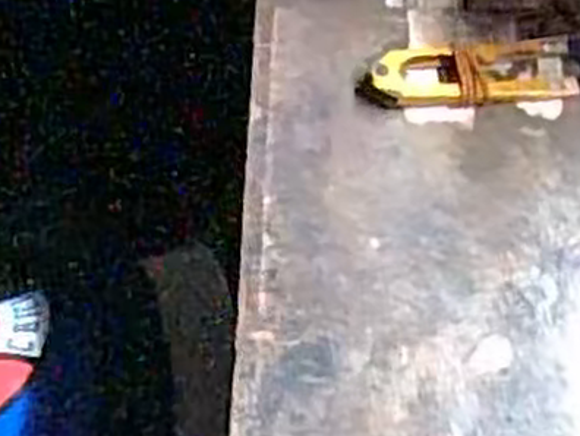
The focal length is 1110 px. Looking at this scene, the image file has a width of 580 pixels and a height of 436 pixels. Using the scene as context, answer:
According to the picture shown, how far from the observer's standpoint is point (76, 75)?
805 millimetres

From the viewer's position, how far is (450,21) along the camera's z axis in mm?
385

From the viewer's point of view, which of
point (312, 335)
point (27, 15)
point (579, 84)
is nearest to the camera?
point (312, 335)

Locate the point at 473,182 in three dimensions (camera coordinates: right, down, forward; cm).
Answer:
(5.9, -1.2, 35.5)

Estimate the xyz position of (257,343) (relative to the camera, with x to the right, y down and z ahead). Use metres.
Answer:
(-0.010, 0.037, 0.331)

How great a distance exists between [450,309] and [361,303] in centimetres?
2.7

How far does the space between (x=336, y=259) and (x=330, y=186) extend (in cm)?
2.5

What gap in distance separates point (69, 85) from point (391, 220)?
1.658ft

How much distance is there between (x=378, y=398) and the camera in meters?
0.323

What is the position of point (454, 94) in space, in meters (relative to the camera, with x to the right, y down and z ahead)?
(0.054, -0.041, 0.364)

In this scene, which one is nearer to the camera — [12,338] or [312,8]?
[312,8]

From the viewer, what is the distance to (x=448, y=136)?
361mm

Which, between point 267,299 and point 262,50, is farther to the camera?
point 262,50

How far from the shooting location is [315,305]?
336 mm

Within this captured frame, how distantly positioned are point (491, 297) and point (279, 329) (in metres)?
0.065

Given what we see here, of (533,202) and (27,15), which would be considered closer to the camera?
(533,202)

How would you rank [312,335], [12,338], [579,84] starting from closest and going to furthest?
[312,335] → [579,84] → [12,338]

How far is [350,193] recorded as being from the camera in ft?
1.153

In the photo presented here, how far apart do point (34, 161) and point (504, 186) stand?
1.767 feet

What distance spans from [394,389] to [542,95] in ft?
0.371

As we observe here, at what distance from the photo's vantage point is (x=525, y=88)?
14.41 inches

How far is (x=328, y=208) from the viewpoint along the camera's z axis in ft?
1.142

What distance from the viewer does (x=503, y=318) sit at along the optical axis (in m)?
0.334
